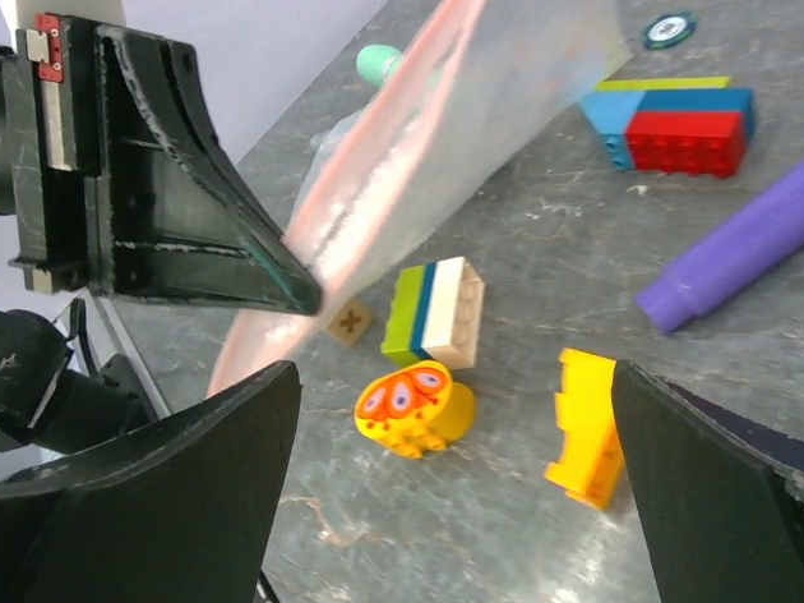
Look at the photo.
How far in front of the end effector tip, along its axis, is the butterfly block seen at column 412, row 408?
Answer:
about 6.8 cm
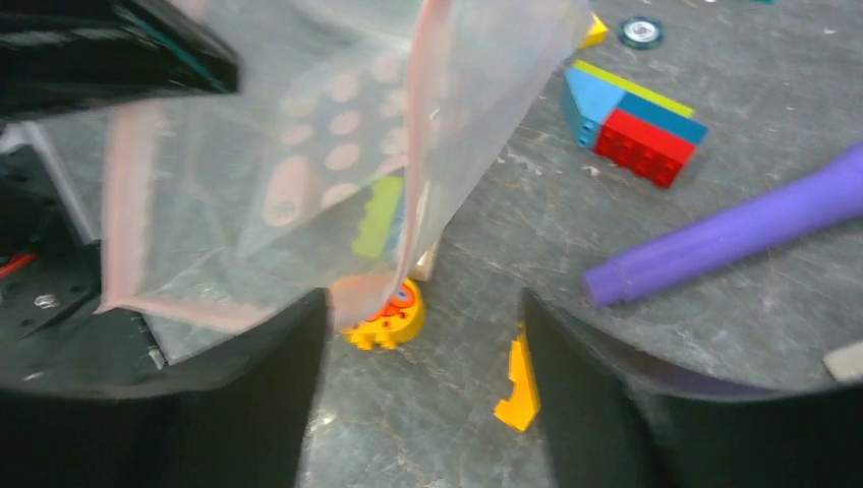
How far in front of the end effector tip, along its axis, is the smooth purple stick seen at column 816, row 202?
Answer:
about 11.0 cm
